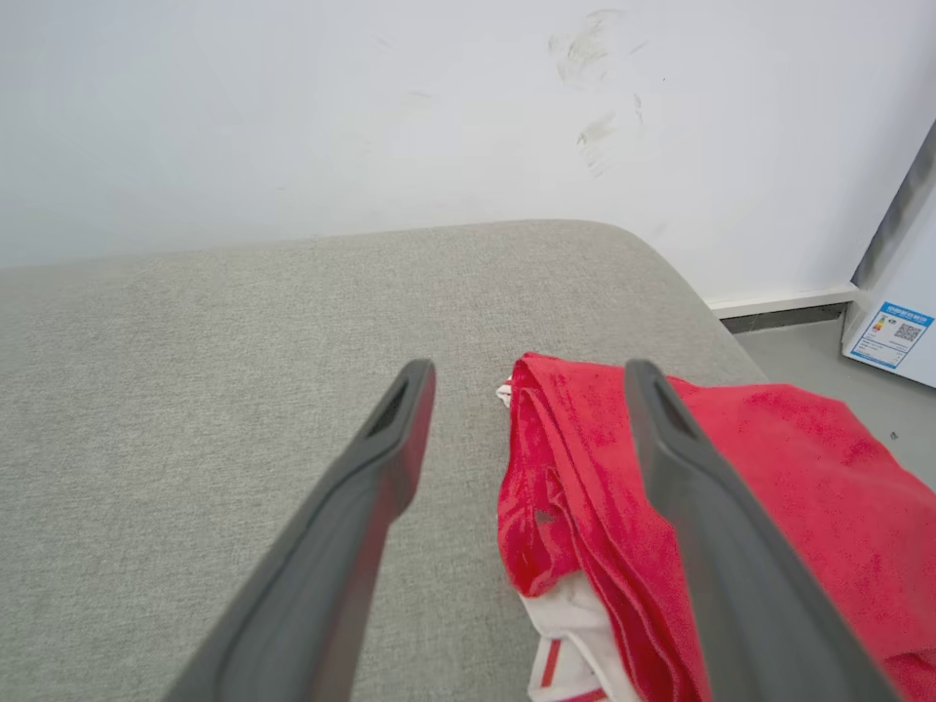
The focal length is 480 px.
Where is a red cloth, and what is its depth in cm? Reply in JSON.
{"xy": [812, 466], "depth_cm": 19.6}
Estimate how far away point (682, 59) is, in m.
0.54
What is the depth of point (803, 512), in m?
0.18
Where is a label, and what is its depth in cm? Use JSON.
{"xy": [899, 325], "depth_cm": 77.9}
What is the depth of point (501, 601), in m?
0.18
